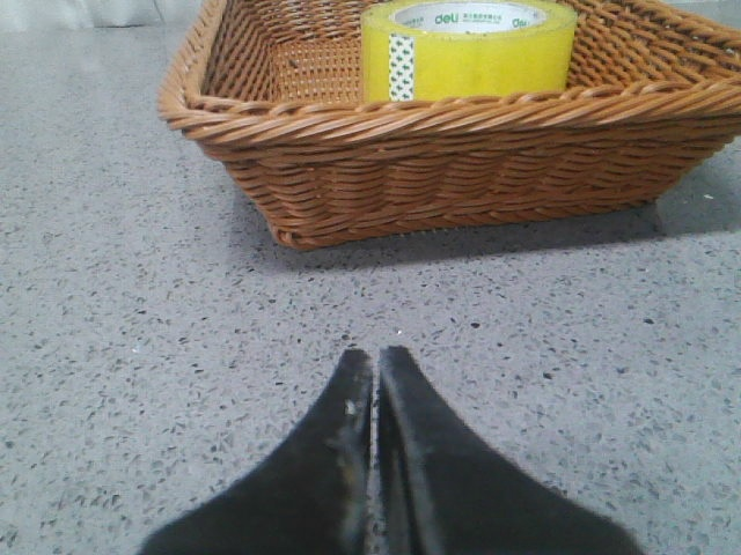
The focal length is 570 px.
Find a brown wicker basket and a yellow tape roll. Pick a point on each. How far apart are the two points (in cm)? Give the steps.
Brown wicker basket: at (261, 87), depth ~ 33.3 cm
Yellow tape roll: at (433, 49), depth ~ 26.1 cm
Offset in the image plane ~ 9.3 cm
Depth offset = 33.3 - 26.1 = 7.2 cm
Distance = sqrt(offset in the image plane**2 + depth offset**2) = sqrt(9.3**2 + 7.2**2) = 11.8 cm
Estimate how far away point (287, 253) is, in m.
0.237
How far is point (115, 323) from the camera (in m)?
0.203
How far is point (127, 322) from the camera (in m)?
0.204
